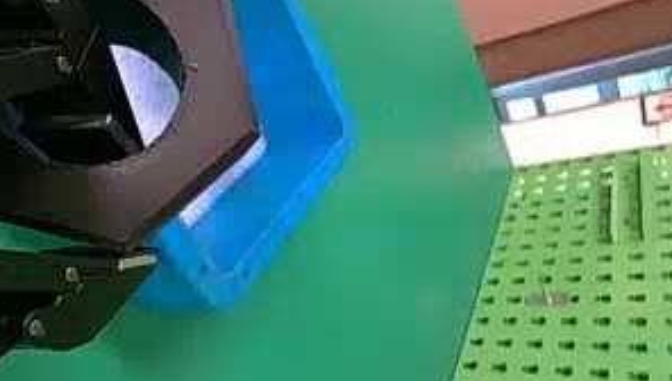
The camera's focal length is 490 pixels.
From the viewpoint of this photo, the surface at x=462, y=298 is 88.1 centimetres away.
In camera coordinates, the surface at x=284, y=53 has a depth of 44.3 centimetres.
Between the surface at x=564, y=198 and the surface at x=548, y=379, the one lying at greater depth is the surface at x=564, y=198.
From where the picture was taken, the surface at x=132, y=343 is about 38.1 centimetres away.
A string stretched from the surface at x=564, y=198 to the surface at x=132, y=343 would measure 96.5 centimetres.
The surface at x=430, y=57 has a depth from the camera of 91.1 centimetres.
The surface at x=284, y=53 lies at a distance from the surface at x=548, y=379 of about 62.1 centimetres.
